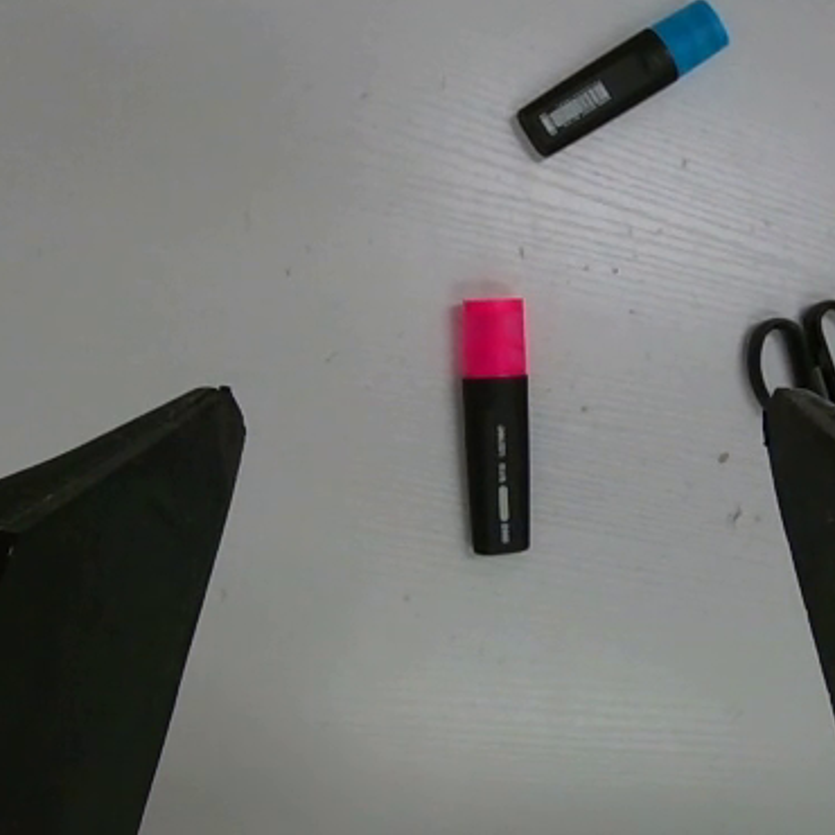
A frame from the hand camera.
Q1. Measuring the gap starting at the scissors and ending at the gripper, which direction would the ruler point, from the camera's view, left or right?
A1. left

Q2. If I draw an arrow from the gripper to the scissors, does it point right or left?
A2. right

